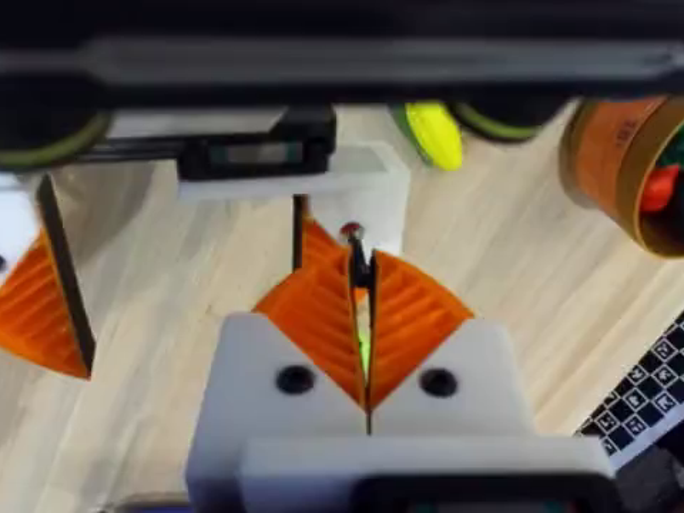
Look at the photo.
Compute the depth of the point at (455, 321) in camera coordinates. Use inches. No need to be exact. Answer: 4 inches
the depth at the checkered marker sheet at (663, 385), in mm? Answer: 1463 millimetres
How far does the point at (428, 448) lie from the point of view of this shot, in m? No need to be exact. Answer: 0.08 metres
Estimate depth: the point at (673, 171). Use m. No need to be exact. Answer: 0.40 metres
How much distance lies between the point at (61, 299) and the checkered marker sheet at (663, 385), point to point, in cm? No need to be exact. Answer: 165 centimetres
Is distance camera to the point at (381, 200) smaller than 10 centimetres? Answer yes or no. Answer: no
